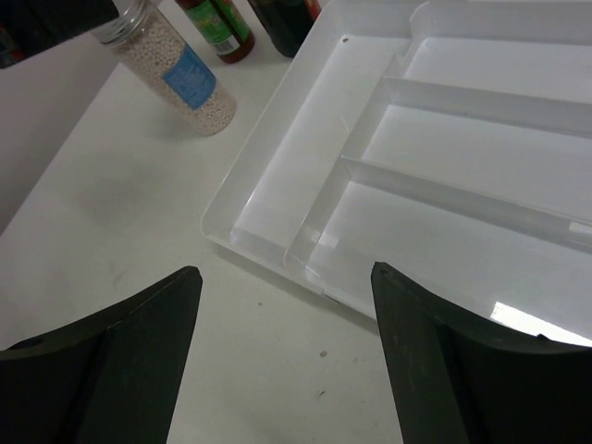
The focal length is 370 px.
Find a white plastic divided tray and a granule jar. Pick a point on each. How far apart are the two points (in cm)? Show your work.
White plastic divided tray: pixel (420, 142), depth ≈ 30.2 cm
Granule jar: pixel (141, 37), depth ≈ 31.0 cm
Difference across the image ≈ 25.5 cm
Depth difference = 31.0 - 30.2 = 0.8 cm
Total distance = sqrt(difference across the image^2 + depth difference^2) = sqrt(25.5^2 + 0.8^2) = 25.5 cm
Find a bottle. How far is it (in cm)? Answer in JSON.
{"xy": [216, 18], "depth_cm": 40.3}
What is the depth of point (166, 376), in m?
0.111
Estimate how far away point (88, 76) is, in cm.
62.1
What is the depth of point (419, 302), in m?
0.097
